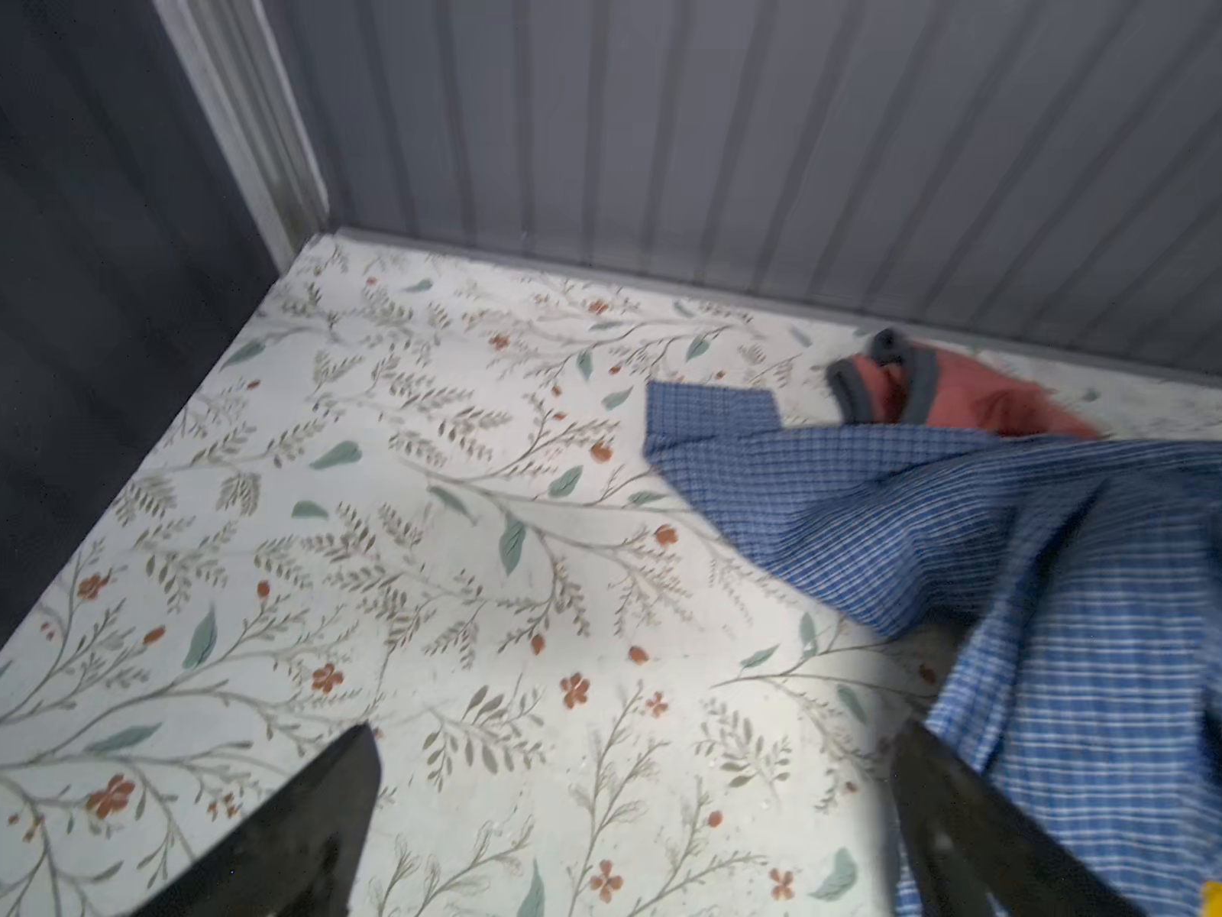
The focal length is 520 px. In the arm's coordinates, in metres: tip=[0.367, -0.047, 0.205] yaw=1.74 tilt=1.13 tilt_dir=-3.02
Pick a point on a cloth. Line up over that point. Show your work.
Cloth: at (1154, 698)
Going straight down, the gripper lands at: (582, 838)
Offset right in the image ≈ 0.214 m
Offset up in the image ≈ 0.033 m
Image right, in the arm's axes = (cos(yaw), sin(yaw)) = (cos(1.74), sin(1.74)) = (-0.168, 0.986)
Image up, in the arm's axes = (-sin(yaw), cos(yaw)) = (-0.986, -0.168)
Move = offset right × image right + offset up × image up = 0.214 × (-0.168, 0.986) + 0.033 × (-0.986, -0.168) = (-0.068, 0.205) m
New position = tip + move = (0.367, -0.047) + (-0.068, 0.205) = (0.299, 0.158) m
Length of the move = √((-0.068)² + 0.205²) = 0.216 m
Lined up already (within 0.02 m)? 0.216 ≥ 0.02, so no
